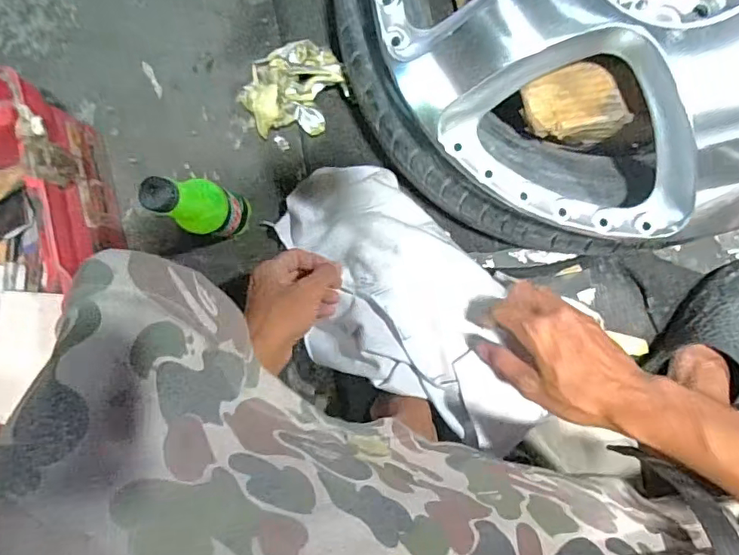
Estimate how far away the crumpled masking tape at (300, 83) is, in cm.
60.8
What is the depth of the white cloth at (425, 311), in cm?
56.6
